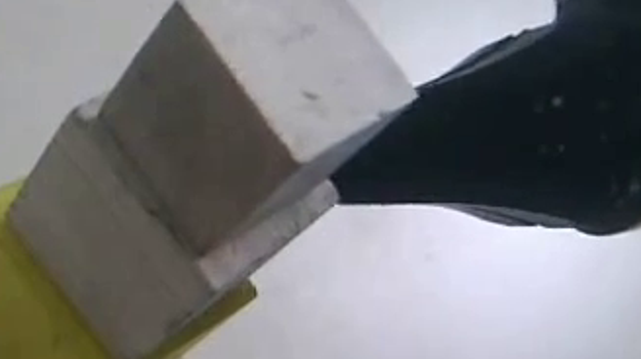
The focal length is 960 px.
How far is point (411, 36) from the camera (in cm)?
58.7
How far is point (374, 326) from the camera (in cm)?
47.1
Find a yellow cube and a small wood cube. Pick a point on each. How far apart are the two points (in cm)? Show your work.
Yellow cube: pixel (12, 330), depth ~ 24.9 cm
Small wood cube: pixel (260, 82), depth ~ 17.3 cm
Gap in the image plane ~ 7.6 cm
Depth gap = 24.9 - 17.3 = 7.6 cm
Total distance = sqrt(gap in the image plane**2 + depth gap**2) = sqrt(7.6**2 + 7.6**2) = 10.7 cm
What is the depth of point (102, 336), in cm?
23.1
